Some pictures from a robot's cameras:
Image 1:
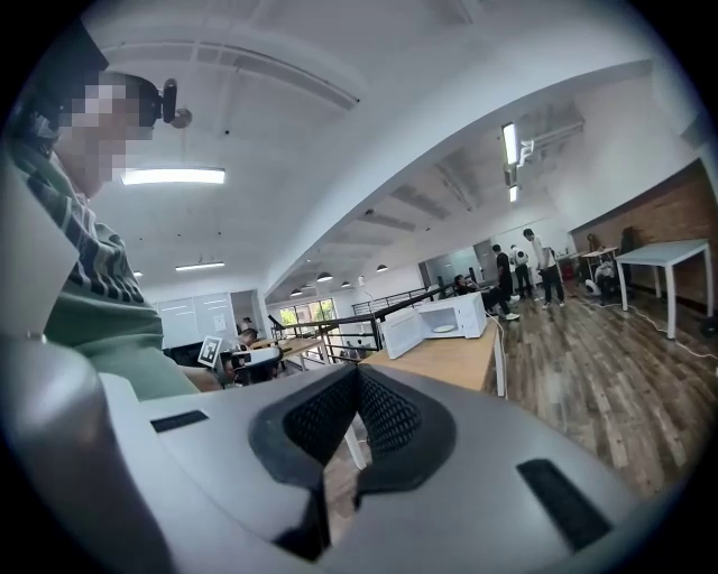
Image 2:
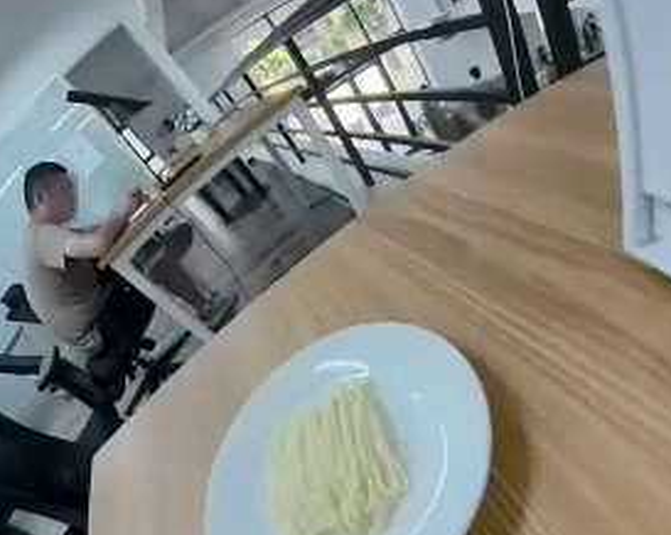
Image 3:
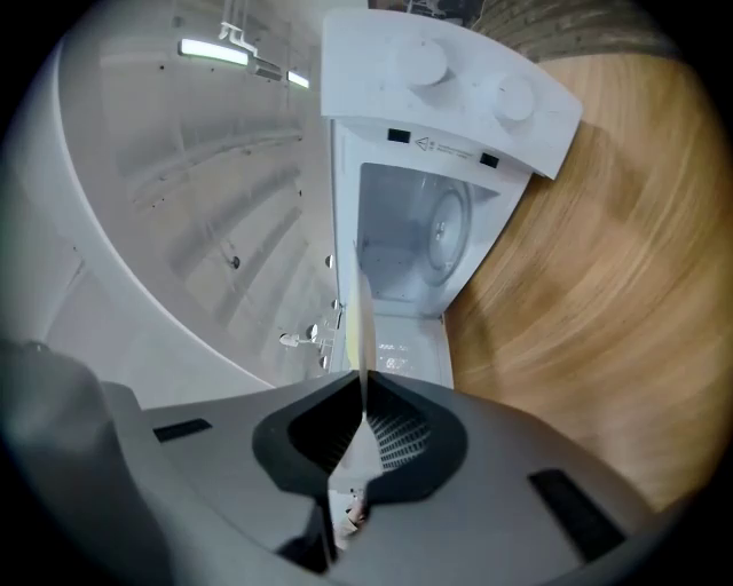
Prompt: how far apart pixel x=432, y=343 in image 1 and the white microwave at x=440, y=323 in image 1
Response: roughly 0.23 m

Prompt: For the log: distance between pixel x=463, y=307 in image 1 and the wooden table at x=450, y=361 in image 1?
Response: Close to 0.37 m.

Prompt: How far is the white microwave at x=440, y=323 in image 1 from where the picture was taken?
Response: Looks like 1.26 m.

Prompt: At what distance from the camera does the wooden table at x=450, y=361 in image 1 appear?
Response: Maybe 0.77 m.

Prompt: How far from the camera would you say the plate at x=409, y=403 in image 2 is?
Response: Depth: 0.16 m.

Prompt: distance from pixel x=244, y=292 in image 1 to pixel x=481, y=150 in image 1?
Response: Roughly 7.32 m in a straight line.

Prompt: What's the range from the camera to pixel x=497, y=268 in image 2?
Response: 0.20 m from the camera.

